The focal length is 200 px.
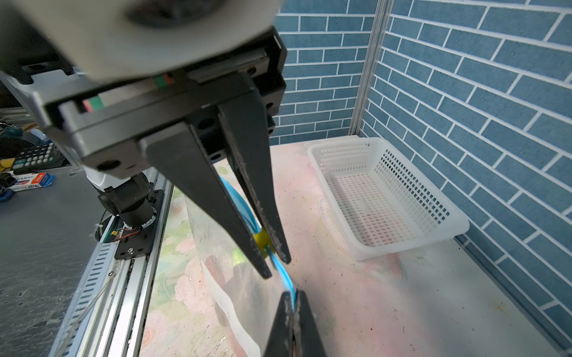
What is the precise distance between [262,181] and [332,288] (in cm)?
38.8

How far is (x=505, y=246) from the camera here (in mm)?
429

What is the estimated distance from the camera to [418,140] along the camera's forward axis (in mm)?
599

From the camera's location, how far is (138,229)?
1.578ft

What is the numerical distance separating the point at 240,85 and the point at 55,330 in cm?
54.9

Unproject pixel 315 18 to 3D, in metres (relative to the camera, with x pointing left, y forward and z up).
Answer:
(-0.073, 0.607, 0.475)

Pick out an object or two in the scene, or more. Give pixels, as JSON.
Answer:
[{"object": "slider", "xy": [260, 239]}]

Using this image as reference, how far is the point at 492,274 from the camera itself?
460mm

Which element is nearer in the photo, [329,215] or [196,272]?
[196,272]

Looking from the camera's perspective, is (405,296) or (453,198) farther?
(453,198)

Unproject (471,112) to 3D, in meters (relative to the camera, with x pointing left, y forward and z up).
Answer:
(-0.406, 0.453, 0.159)

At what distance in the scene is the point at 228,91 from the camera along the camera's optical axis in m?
0.084

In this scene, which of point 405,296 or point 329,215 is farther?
point 329,215

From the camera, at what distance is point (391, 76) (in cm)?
66.3

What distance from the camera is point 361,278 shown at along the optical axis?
435 mm

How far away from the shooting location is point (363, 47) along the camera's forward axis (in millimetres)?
696

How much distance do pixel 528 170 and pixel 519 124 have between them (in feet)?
0.272

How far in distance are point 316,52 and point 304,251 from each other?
592 mm
